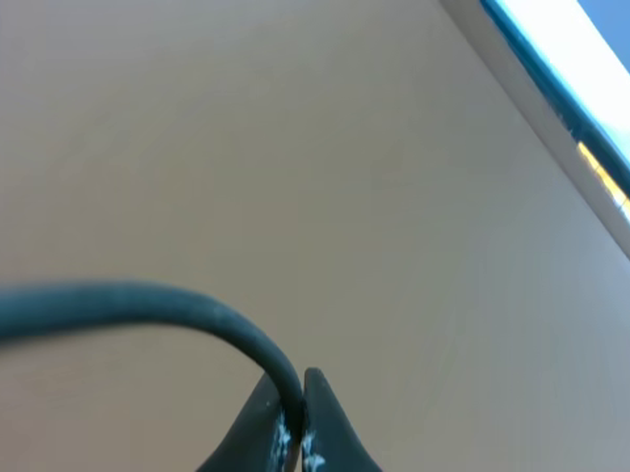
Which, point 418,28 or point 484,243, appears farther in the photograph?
point 484,243

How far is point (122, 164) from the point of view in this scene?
351 millimetres

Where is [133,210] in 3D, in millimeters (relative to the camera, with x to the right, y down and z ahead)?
(-157, -22, 361)

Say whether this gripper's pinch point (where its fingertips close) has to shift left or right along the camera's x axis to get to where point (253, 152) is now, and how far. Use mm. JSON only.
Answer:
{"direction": "left", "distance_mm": 51}

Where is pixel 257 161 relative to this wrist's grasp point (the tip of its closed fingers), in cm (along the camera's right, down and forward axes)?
(-4.8, -10.2, 29.3)

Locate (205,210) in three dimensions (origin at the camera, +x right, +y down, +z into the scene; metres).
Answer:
(-0.099, -0.023, 0.381)

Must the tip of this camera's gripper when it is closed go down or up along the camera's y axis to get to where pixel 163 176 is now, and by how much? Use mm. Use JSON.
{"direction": "up", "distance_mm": 86}

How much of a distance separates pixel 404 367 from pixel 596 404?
311 mm

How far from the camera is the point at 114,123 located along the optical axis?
0.342m

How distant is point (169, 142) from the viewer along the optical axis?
36.0 cm

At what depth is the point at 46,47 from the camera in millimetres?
315

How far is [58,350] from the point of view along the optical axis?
36.2 centimetres

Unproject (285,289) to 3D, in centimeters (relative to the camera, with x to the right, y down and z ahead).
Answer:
(-3.0, 5.2, 42.0)

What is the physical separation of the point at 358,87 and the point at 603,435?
585 millimetres

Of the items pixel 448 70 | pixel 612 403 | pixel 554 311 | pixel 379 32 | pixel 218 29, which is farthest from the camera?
pixel 612 403

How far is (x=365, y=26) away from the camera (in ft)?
1.300

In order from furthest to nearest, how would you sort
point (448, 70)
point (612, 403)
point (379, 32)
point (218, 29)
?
point (612, 403) → point (448, 70) → point (379, 32) → point (218, 29)

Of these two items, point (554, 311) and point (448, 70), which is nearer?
point (448, 70)

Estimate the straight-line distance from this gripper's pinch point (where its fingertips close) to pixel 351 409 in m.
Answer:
0.403

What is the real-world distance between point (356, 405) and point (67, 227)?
34.1cm

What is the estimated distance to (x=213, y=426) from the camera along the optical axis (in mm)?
421

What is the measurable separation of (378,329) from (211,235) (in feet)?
0.674

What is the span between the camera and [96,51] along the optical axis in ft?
1.070

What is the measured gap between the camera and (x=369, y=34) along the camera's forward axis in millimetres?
398

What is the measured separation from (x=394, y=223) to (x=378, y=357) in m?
0.148

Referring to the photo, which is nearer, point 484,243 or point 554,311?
point 484,243

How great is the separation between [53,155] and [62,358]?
0.580 feet
